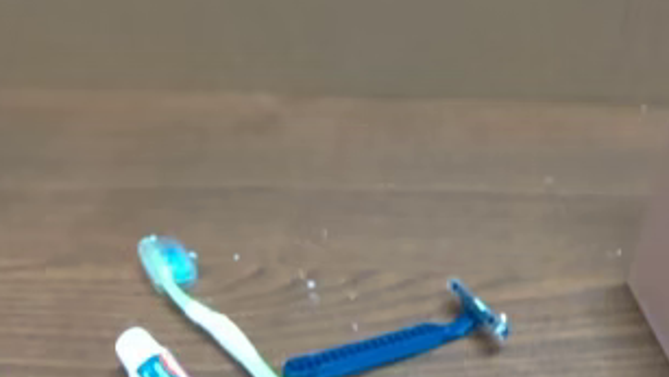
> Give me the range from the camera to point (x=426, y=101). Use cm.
61.1 cm.
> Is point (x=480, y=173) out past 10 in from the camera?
Yes.
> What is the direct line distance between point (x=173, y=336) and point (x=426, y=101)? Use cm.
33.5 cm.
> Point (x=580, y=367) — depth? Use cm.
34.6 cm.
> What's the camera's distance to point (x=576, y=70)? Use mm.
608 mm.
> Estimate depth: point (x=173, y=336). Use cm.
35.7 cm.
